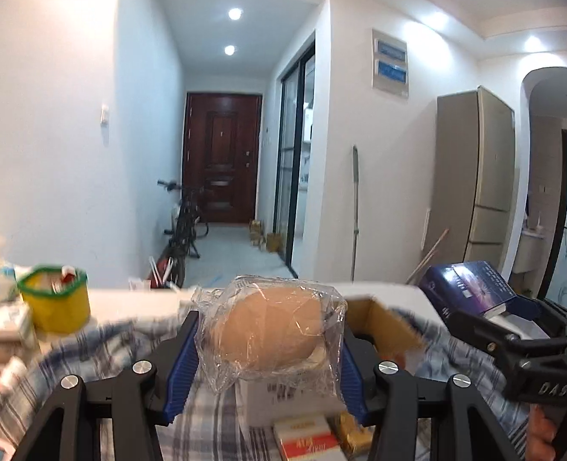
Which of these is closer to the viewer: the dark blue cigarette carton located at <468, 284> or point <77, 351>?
The dark blue cigarette carton located at <468, 284>.

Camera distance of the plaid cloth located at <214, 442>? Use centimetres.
20.0 cm.

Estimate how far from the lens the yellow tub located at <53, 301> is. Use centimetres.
27.9 cm.

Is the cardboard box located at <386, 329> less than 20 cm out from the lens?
Nope.

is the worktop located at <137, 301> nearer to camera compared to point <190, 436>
Nope.

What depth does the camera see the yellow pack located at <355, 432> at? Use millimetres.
209 mm.

